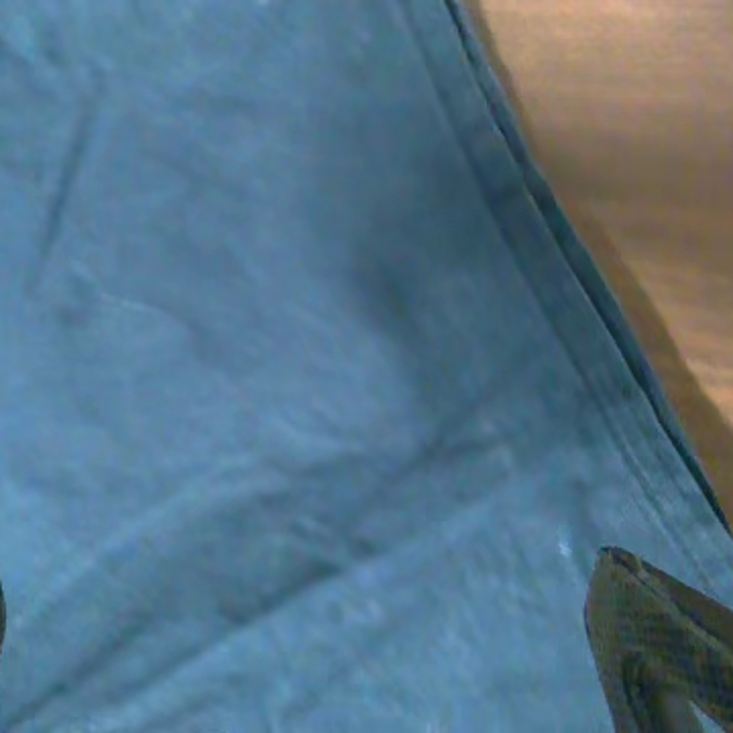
what's the side-to-side gap from the fingers to the cloth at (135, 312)
[centimetres] left: 5.3cm
What's the approach-axis offset to the cloth from the fingertips in centimetres? 13.9cm
